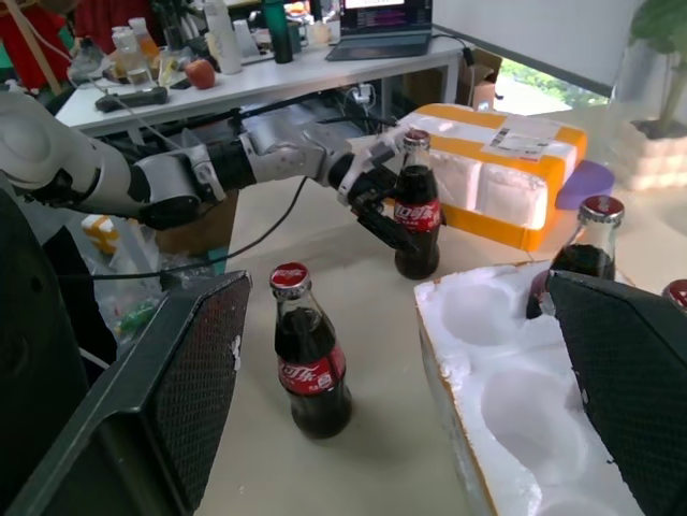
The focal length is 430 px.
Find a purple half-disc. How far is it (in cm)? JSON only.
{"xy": [590, 180], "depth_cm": 53.2}
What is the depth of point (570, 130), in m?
0.55
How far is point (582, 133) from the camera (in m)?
0.54
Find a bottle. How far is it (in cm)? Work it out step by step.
Location: (308, 352)
Edges: (278, 355), (338, 345)
Size in pixels = sqrt((338 - 278)**2 + (355 - 345)**2) = 61 px
Real size ~ 4.5 cm
Distance = focal length * real size / size in pixels = 430 * 4.5 / 61 = 31.7 cm
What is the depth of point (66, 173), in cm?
35.5
